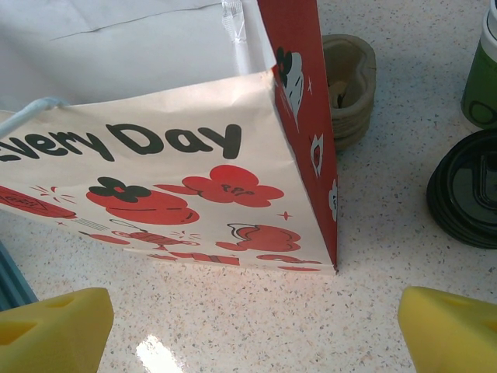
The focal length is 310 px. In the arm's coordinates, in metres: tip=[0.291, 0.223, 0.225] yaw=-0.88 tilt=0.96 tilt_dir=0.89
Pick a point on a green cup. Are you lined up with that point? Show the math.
Green cup: pixel (478, 104)
Spot straight below the gripper: (317, 331)
Error right in the image ≈ 0.170 m
Error up in the image ≈ 0.184 m
Image right, in the arm's axes = (cos(yaw), sin(yaw)) = (cos(-0.88), sin(-0.88)) = (0.637, -0.771)
Image up, in the arm's axes = (-sin(yaw), cos(yaw)) = (0.771, 0.637)
Move = error right * image right + error up * image up = 0.170 * (0.637, -0.771) + 0.184 * (0.771, 0.637) = (0.250, -0.014) m
Goal = tip + move = (0.291, 0.223) + (0.250, -0.014) = (0.541, 0.209) m
Length of the move = sqrt(0.250^2 + (-0.014)^2) = 0.250 m
Lined up (within 0.02 m)? 0.250 >= 0.02, so no
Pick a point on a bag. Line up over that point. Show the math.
Bag: pixel (182, 147)
Spot straight below the gripper: (317, 331)
Error right in the image ≈ -0.015 m
Error up in the image ≈ 0.043 m
Image right, in the arm's axes = (cos(yaw), sin(yaw)) = (cos(-0.88), sin(-0.88)) = (0.637, -0.771)
Image up, in the arm's axes = (-sin(yaw), cos(yaw)) = (0.771, 0.637)
Move = error right * image right + error up * image up = -0.015 * (0.637, -0.771) + 0.043 * (0.771, 0.637) = (0.024, 0.039) m
Goal = tip + move = (0.291, 0.223) + (0.024, 0.039) = (0.315, 0.262) m
Length of the move = sqrt(0.024^2 + 0.039^2) = 0.046 m
Lined up already (within 0.02 m)? 0.046 >= 0.02, so no
